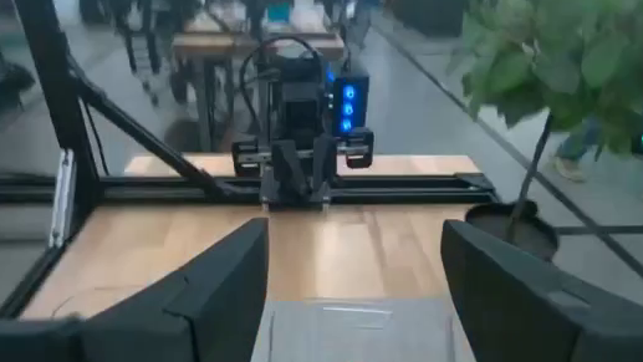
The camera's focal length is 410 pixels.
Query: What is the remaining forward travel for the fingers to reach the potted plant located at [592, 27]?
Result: 24.1 centimetres in the pointing direction.
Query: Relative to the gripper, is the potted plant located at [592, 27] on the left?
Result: No.
